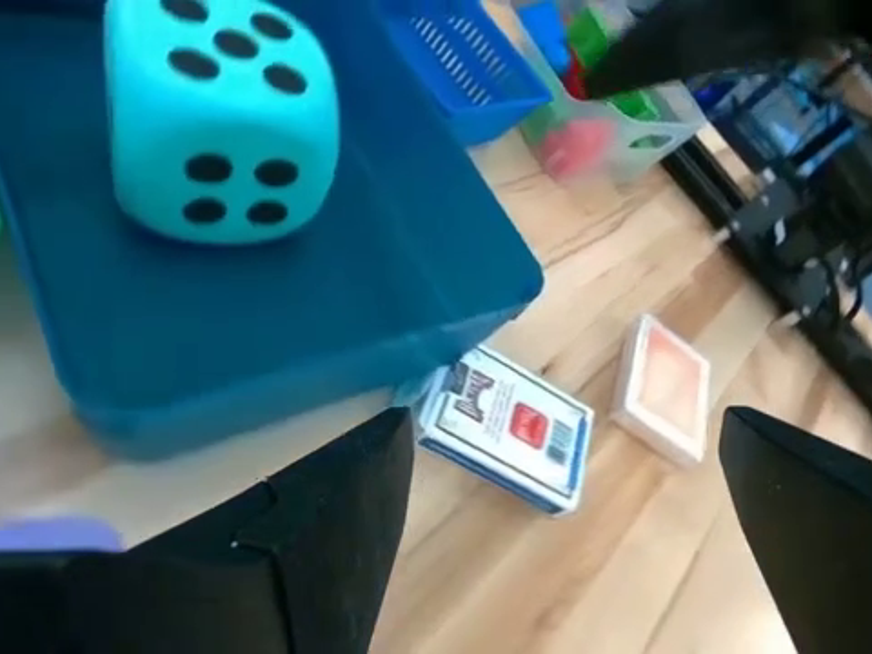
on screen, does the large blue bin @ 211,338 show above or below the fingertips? above
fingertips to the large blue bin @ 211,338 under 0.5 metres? yes
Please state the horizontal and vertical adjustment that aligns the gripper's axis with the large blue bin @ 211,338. left 0.150 metres, then down 0.036 metres
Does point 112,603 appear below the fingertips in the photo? yes
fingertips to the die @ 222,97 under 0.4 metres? yes
